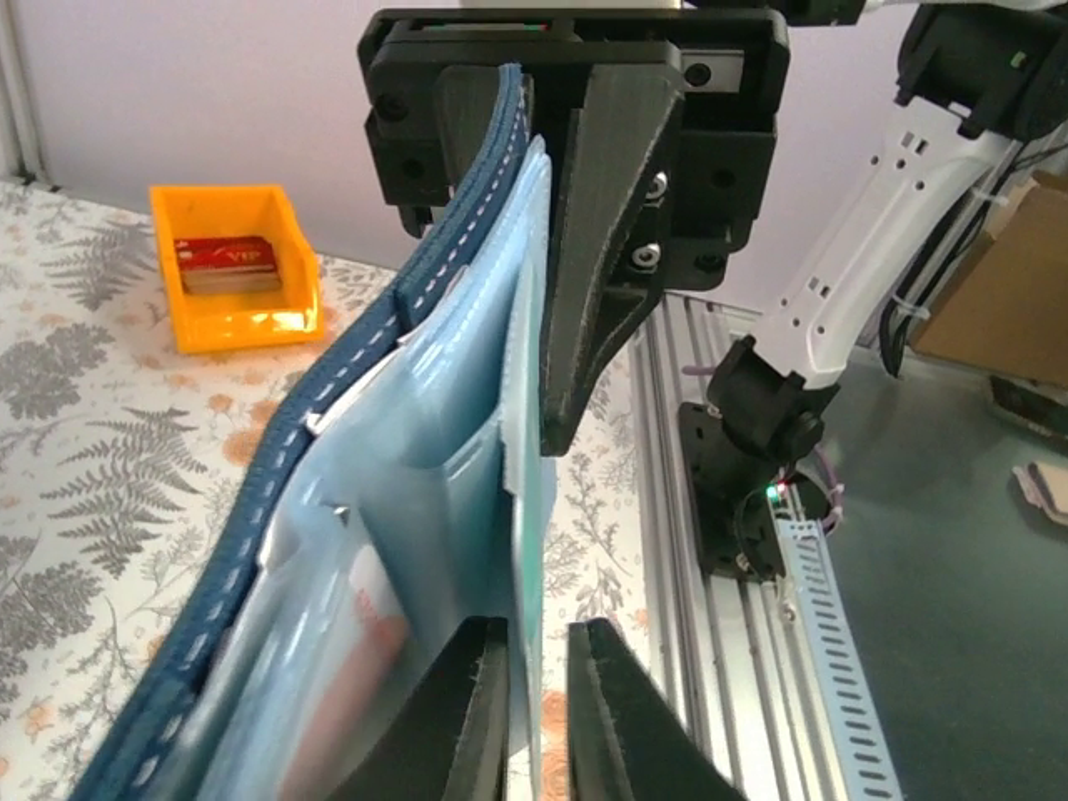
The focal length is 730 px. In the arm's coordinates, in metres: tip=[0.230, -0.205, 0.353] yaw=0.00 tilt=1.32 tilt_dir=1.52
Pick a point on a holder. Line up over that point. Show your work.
Holder: pixel (317, 419)
Where the gripper would land: below the image
Offset right in the image ≈ -0.030 m
Offset up in the image ≈ 0.004 m
Image right, in the arm's axes = (cos(yaw), sin(yaw)) = (cos(0.00), sin(0.00)) = (1.000, 0.000)
Image up, in the arm's axes = (-sin(yaw), cos(yaw)) = (0.000, 1.000)
Move = offset right * image right + offset up * image up = -0.030 * (1.000, 0.000) + 0.004 * (0.000, 1.000) = (-0.030, 0.004) m
Target = tip + move = (0.230, -0.205) + (-0.030, 0.004) = (0.200, -0.201) m
Distance to move = sqrt((-0.030)^2 + 0.004^2) = 0.030 m
Lined up before moving (within 0.02 m)? 0.030 >= 0.02, so no
